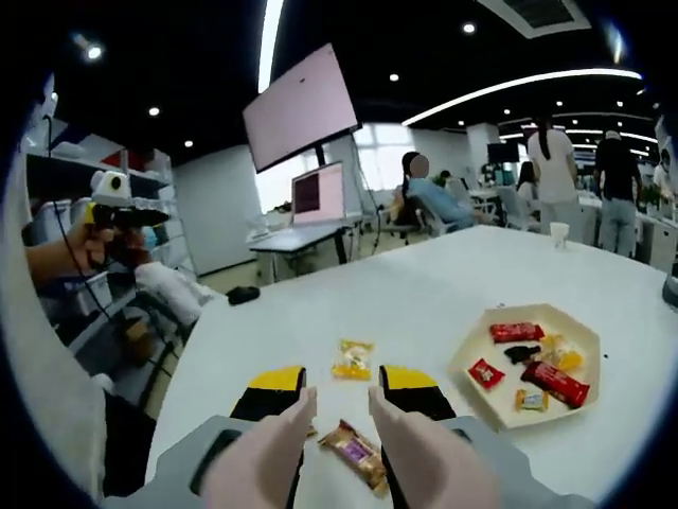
Prompt: I'd like the distance from the camera to the wrapped snack located at (356, 453). Give it in centimeters.
Response: 14.6 cm

Prompt: What's the camera's distance to the counter located at (424, 297), in centimeters?
Response: 42.6 cm

Prompt: Give an estimate of the distance between the counter located at (424, 297) and the wrapped snack located at (356, 453). Give it in centimeters.
Response: 33.4 cm

Prompt: does the yellow candy located at (352, 357) sit further than 12 cm away from the lens
Return a boolean.
Response: true

Prompt: How far away does point (269, 75) sit from the point where this was shot, in centimeters?
Response: 176.8 cm

Prompt: Checking: how far is point (271, 395) from the yellow candy located at (352, 357), in centimeters?
Response: 22.4 cm

Prompt: For this image, determine the depth of point (271, 395). Give it in centimeters.
Response: 7.3 cm

Prompt: distance point (403, 306) and point (284, 271)
Give it in centimeters.
Response: 205.0 cm

